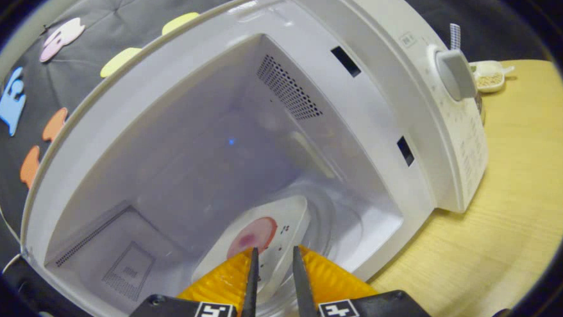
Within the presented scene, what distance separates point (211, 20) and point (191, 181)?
270 mm

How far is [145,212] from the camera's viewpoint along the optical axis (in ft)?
0.919

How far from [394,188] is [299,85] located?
10.7 centimetres

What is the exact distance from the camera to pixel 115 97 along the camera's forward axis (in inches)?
3.28

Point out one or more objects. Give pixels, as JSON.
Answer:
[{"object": "microwave", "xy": [381, 48]}, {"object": "table", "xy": [521, 202]}]

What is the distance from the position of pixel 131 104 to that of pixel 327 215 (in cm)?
20.4

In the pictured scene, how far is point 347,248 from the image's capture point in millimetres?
157

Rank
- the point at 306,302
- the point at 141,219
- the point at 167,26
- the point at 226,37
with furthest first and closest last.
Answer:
the point at 167,26 → the point at 141,219 → the point at 226,37 → the point at 306,302

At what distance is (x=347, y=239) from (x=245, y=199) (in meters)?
0.208

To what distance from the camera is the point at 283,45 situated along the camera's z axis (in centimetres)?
10.7

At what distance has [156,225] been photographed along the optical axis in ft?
0.952

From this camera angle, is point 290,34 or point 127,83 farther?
point 290,34

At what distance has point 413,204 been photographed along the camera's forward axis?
144 mm

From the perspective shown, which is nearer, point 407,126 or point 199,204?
point 407,126

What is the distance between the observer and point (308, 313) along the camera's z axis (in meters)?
0.060

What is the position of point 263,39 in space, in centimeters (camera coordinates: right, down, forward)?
(-0.9, -8.5, 10.9)

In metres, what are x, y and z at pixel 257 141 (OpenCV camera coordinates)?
(-0.038, -0.031, 0.324)

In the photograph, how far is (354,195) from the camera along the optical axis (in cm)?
19.8
